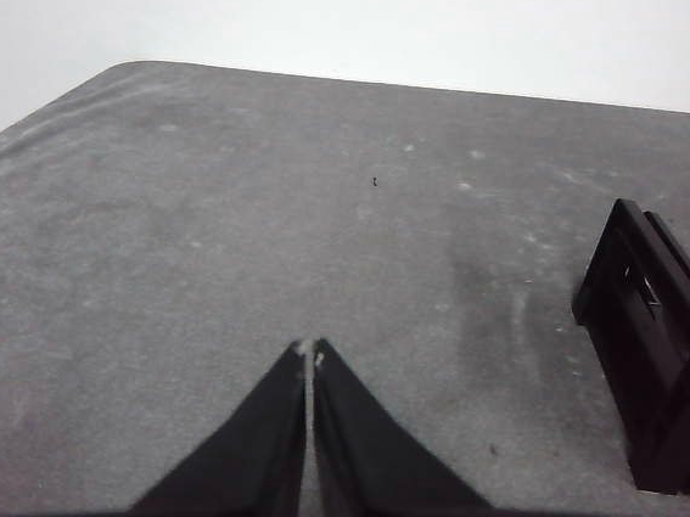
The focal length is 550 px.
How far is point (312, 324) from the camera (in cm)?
31.7
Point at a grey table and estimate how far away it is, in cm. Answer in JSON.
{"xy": [217, 213], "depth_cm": 41.8}
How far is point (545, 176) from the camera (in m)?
0.504
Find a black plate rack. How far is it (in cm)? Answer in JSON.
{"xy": [641, 336], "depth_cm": 26.0}
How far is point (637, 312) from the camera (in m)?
0.271
